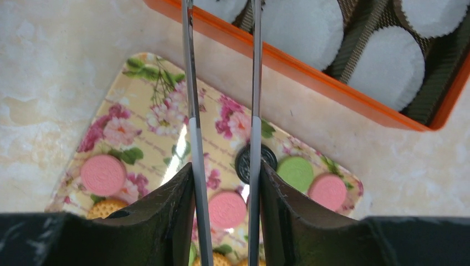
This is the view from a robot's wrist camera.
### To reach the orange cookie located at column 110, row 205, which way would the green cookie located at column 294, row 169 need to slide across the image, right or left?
left

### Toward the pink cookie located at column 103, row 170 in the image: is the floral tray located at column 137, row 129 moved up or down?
down

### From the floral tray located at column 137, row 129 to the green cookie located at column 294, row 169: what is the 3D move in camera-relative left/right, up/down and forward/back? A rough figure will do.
0.17 m to the right / 0.04 m down / 0.02 m forward

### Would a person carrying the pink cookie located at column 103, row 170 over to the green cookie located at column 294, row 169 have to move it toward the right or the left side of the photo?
right

